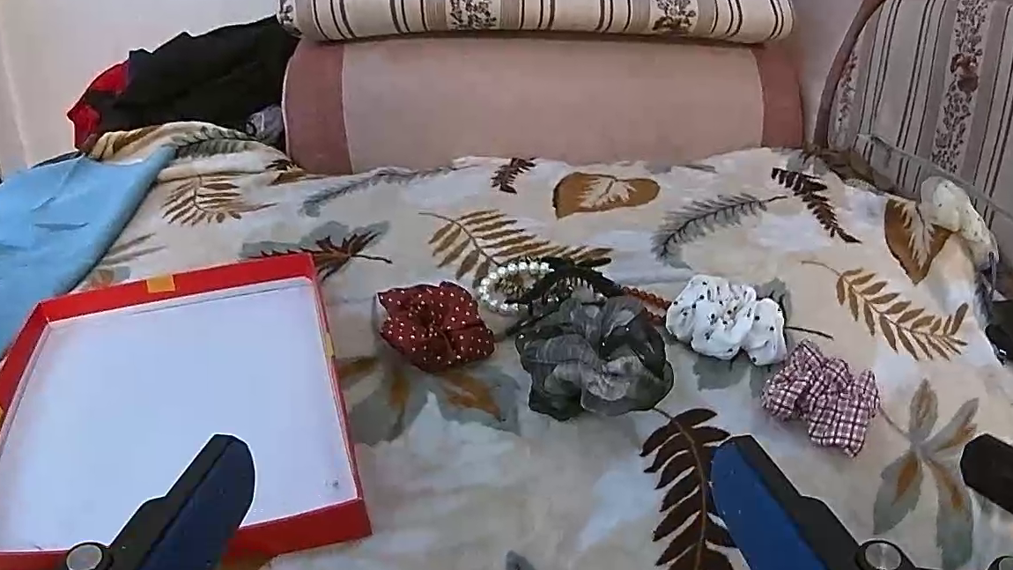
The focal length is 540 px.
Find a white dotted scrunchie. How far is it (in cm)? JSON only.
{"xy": [725, 316], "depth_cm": 36.2}
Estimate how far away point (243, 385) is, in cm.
32.5
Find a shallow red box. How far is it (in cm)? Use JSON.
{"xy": [49, 328], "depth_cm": 35.9}
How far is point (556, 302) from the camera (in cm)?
40.3
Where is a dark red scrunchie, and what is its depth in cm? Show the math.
Position in the image: (434, 323)
Endpoints: (379, 336), (483, 320)
Apparent span = sqrt((483 - 379)^2 + (336 - 320)^2) = 105 px
Actual span ≈ 7.0 cm
Distance from the camera = focal length * actual span / apparent span = 540 * 7.0 / 105 = 36.0 cm
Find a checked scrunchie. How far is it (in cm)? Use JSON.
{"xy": [824, 396], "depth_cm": 27.4}
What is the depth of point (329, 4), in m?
0.619
